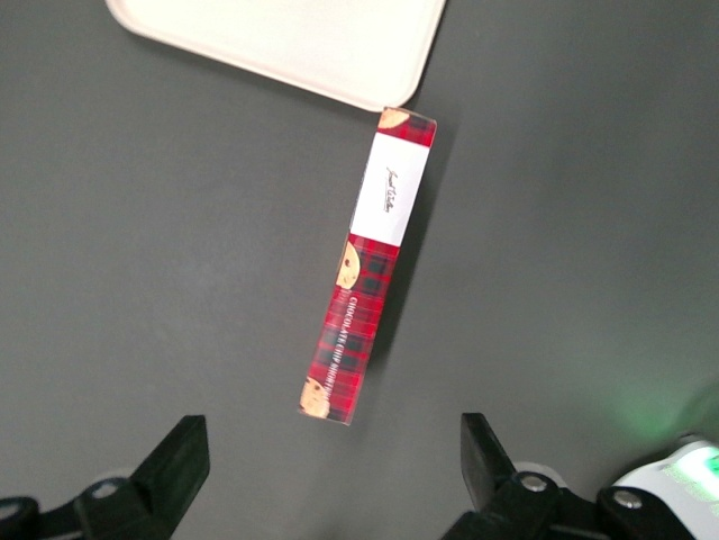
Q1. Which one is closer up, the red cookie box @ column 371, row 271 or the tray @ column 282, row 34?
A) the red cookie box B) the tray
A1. A)

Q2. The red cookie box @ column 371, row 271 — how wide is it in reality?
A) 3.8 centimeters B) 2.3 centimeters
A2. A)

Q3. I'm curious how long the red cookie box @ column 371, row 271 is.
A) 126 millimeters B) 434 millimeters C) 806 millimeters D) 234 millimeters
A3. D)

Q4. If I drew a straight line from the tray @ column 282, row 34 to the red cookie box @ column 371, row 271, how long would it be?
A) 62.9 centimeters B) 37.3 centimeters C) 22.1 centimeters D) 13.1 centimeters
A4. C)

